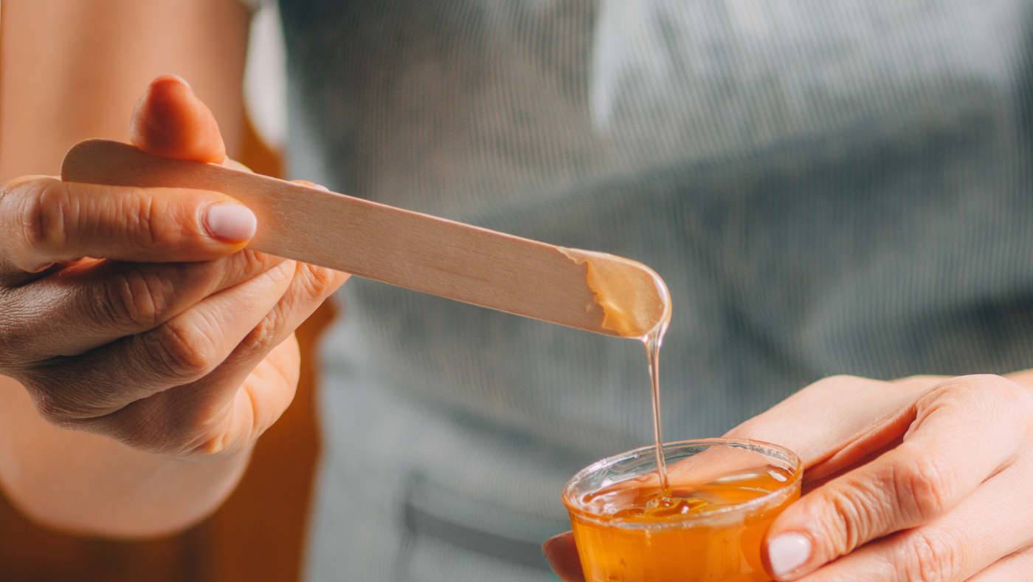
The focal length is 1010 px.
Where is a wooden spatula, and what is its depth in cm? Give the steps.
Position in the image: (404, 243)
Edge pixels: (65, 156), (668, 313)
Span in the image = √((668 - 65)² + (313 - 156)²) = 623 px
True span ≈ 14.3 cm
Depth = focal length · true span / span in the image = 1010 · 14.3 / 623 = 23.2 cm
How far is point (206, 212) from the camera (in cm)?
22.5
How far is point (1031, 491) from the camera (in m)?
0.249
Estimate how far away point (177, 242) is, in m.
0.223
